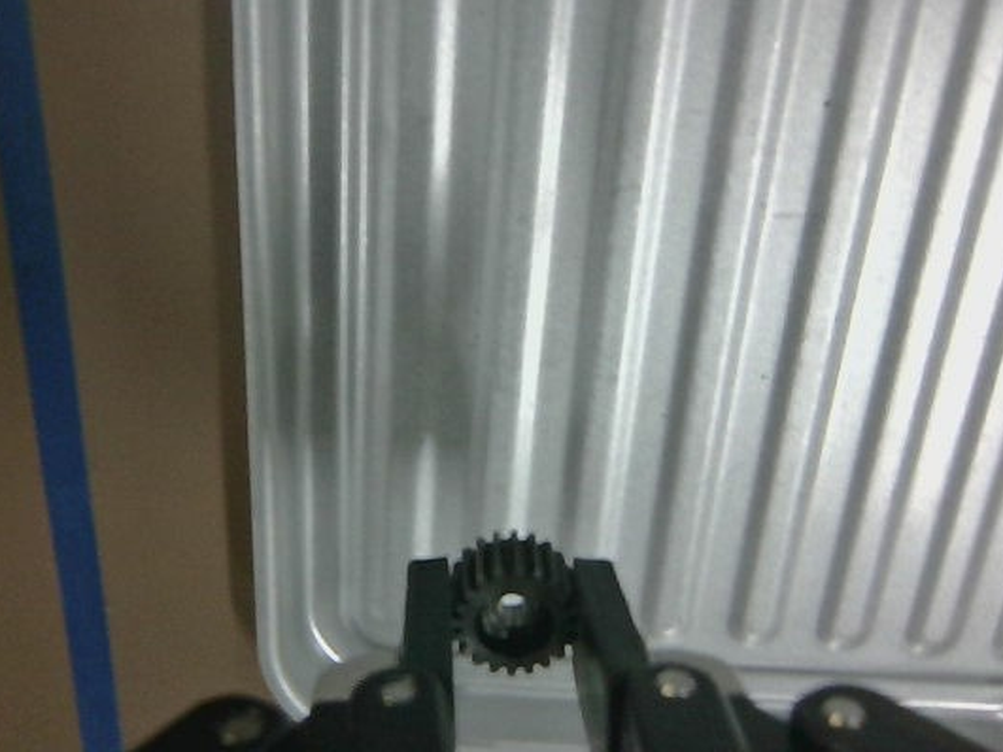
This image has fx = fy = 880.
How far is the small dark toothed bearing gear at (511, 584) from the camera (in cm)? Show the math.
Actual span: about 2.2 cm
Edge pixels: (507, 538), (519, 667)
Span in pixels = sqrt((519 - 507)^2 + (667 - 538)^2) = 130 px
Distance = focal length * actual span / span in pixels = 880 * 2.2 / 130 = 14.9 cm
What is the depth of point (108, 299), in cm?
17.6
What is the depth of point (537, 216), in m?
0.17
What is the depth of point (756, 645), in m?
0.20
